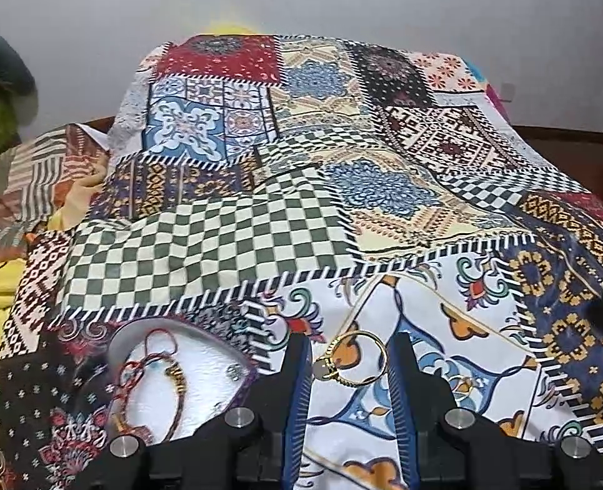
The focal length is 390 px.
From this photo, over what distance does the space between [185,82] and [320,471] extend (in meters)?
0.605

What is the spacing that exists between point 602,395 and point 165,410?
0.914 feet

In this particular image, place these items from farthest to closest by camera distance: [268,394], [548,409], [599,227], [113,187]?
[113,187] → [599,227] → [548,409] → [268,394]

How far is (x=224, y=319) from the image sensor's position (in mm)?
269

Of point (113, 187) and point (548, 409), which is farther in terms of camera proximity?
point (113, 187)

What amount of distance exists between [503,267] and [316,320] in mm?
158

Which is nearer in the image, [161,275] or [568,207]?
[161,275]

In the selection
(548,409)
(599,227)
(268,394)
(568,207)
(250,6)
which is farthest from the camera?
(250,6)

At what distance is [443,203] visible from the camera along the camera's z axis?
36.4 centimetres

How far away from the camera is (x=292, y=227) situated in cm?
31.1

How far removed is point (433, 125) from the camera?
62.9 centimetres

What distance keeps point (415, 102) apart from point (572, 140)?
1750 millimetres

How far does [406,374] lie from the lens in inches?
3.82

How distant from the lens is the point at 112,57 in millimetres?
1261

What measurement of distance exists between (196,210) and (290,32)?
123.5 centimetres

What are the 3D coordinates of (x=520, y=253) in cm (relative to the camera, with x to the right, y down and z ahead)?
(18.4, 0.7, 28.7)

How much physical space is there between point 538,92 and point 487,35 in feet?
1.525

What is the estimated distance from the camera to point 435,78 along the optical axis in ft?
2.313

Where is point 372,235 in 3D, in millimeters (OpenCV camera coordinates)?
(58, -8, 311)

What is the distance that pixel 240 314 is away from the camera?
0.269 metres

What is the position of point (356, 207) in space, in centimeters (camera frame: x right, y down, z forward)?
(4.9, -3.3, 33.8)

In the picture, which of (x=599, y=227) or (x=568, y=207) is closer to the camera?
(x=599, y=227)

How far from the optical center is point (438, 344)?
24.8 centimetres
